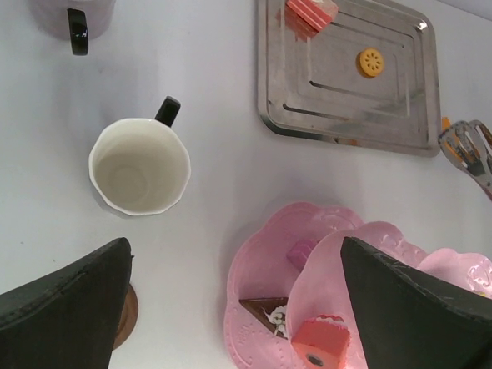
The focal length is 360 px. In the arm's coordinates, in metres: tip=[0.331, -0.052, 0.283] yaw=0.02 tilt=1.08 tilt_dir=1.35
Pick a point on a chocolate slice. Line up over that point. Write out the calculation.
Chocolate slice: pixel (261, 306)
Going straight down, the gripper lands at: (141, 251)
Gap right in the picture ≈ 0.142 m
Gap up in the picture ≈ -0.066 m
Picture right, in the arm's axes = (cos(yaw), sin(yaw)) = (cos(0.02), sin(0.02)) = (1.000, 0.020)
Picture up, in the arm's axes = (-sin(yaw), cos(yaw)) = (-0.020, 1.000)
Move = gap right × picture right + gap up × picture up = 0.142 × (1.000, 0.020) + (-0.066) × (-0.020, 1.000) = (0.143, -0.063) m
Target = tip + move = (0.331, -0.052) + (0.143, -0.063) = (0.474, -0.115) m
Distance to move = √(0.143² + (-0.063)²) = 0.156 m
Lined up before moving (within 0.02 m)? 0.156 ≥ 0.02, so no
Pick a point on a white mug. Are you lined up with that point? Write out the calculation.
White mug: pixel (138, 158)
Going straight down, the gripper lands at: (141, 251)
Gap right in the picture ≈ -0.010 m
Gap up in the picture ≈ 0.097 m
Picture right, in the arm's axes = (cos(yaw), sin(yaw)) = (cos(0.02), sin(0.02)) = (1.000, 0.020)
Picture up, in the arm's axes = (-sin(yaw), cos(yaw)) = (-0.020, 1.000)
Move = gap right × picture right + gap up × picture up = -0.010 × (1.000, 0.020) + 0.097 × (-0.020, 1.000) = (-0.012, 0.097) m
Target = tip + move = (0.331, -0.052) + (-0.012, 0.097) = (0.319, 0.045) m
Distance to move = √((-0.012)² + 0.097²) = 0.098 m
Lined up (within 0.02 m)? 0.098 ≥ 0.02, so no
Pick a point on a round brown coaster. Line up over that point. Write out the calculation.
Round brown coaster: pixel (128, 326)
Going straight down, the gripper lands at: (141, 251)
Gap right in the picture ≈ -0.011 m
Gap up in the picture ≈ -0.078 m
Picture right, in the arm's axes = (cos(yaw), sin(yaw)) = (cos(0.02), sin(0.02)) = (1.000, 0.020)
Picture up, in the arm's axes = (-sin(yaw), cos(yaw)) = (-0.020, 1.000)
Move = gap right × picture right + gap up × picture up = -0.011 × (1.000, 0.020) + (-0.078) × (-0.020, 1.000) = (-0.009, -0.078) m
Target = tip + move = (0.331, -0.052) + (-0.009, -0.078) = (0.322, -0.130) m
Distance to move = √((-0.009)² + (-0.078)²) = 0.079 m
Lined up before moving (within 0.02 m)? 0.079 ≥ 0.02, so no
